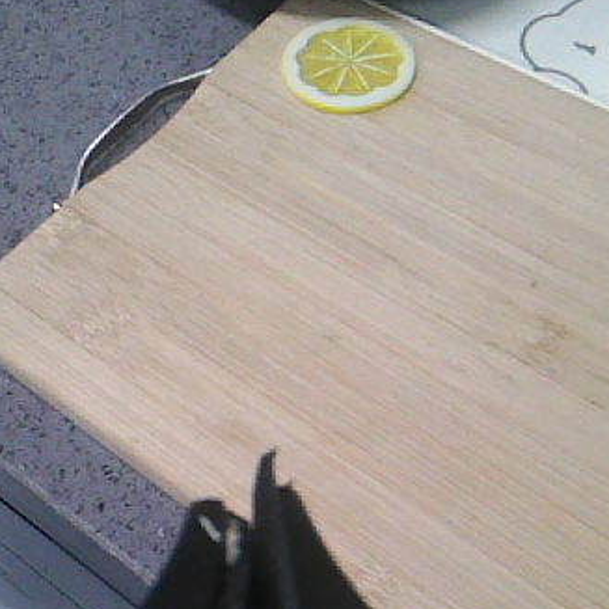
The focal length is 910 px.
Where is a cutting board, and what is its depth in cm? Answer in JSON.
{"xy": [520, 332], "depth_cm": 33.1}
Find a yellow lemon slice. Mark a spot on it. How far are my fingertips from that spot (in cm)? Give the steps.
Where the fingertips would meet: pixel (254, 567), depth ≈ 11.7 cm
Yellow lemon slice: pixel (351, 66), depth ≈ 40.5 cm
Forward = object depth - fingertip depth = 40.5 - 11.7 = 28.8 cm
Right of the fingertips ≈ 5.0 cm
Down from the fingertips ≈ -14.2 cm
Distance = sqrt(forward^2 + right^2 + down^2) = sqrt(28.8^2 + 5.0^2 + (-14.2)^2) = 32.5 cm
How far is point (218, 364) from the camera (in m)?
0.33
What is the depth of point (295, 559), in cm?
9.4
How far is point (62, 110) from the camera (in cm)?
42.6
